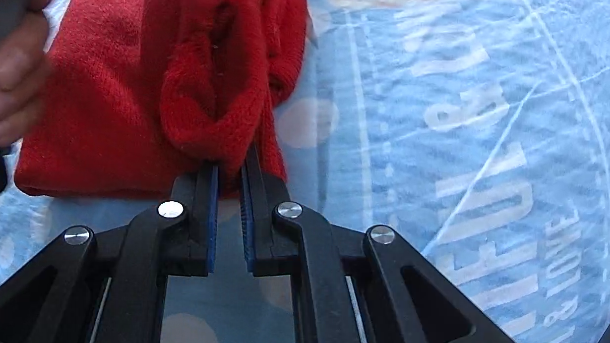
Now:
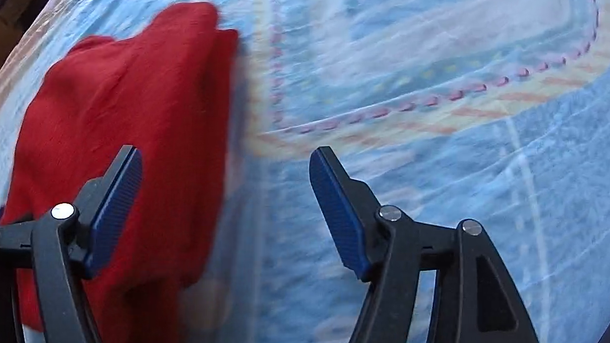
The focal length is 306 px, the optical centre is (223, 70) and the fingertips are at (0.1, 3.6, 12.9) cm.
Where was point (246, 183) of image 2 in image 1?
[333, 25]
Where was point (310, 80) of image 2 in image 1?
out of view
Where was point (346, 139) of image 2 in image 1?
out of view
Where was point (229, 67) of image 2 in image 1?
out of view
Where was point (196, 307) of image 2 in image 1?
[298, 124]
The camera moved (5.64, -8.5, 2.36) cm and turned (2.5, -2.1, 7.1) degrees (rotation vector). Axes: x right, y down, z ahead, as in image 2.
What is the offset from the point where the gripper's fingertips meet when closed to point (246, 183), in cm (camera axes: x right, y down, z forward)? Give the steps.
Match in image 1: (333, 25)
Lens distortion: small
Corrected for the turn = (333, 25) rotated by (-2.5, 2.1, -7.1) degrees = (339, 24)
Shift in y = 24 - 183 = -159 px
Pixels from centre = 24 - 70 = -46 px
Depth = (focal length * move down - pixels from centre * move ahead) / shift = (306 * (-8.5) - (-46) * 2.36) / (-159) = (-2601 - (-108.56)) / (-159) = -2492.44 / (-159) = 15.7 cm
Right of the camera ≈ 1.2 cm
Down from the camera ≈ 6.1 cm
Offset = (right, down, depth) - fingertips = (1.2, 6.1, 15.7) - (0.1, 3.6, 12.9) = (1.1, 2.5, 2.8) cm
Between the fingers? no
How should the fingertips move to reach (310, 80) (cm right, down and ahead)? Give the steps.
Match in image 1: out of view, so can't triangulate
Depth ≈ 16.6 cm
Right of the camera ≈ 4.9 cm
Down from the camera ≈ 0.6 cm
Offset = (right, down, depth) - fingertips = (4.9, 0.6, 16.6) - (0.1, 3.6, 12.9) = (4.8, -3.0, 3.7) cm
Between the fingers? no
